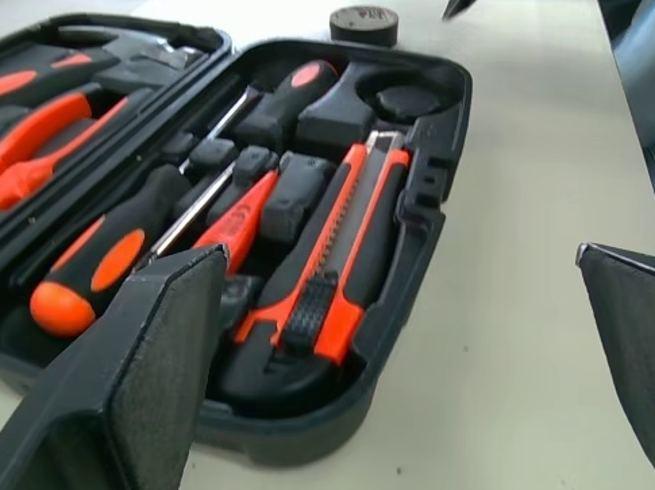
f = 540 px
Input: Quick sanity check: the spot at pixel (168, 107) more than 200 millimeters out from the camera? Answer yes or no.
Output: Yes.
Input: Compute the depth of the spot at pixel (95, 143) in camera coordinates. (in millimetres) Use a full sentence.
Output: The distance from the camera to the spot at pixel (95, 143) is 241 millimeters.
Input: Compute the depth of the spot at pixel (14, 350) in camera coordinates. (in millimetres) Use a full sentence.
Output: Measured from the camera, the spot at pixel (14, 350) is 180 millimeters away.
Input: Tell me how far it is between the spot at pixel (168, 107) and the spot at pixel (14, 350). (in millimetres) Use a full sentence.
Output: The distance separating the spot at pixel (168, 107) and the spot at pixel (14, 350) is roughly 140 millimeters.
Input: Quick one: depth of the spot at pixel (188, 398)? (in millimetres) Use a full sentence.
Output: In this image, the depth of the spot at pixel (188, 398) is roughly 83 millimeters.
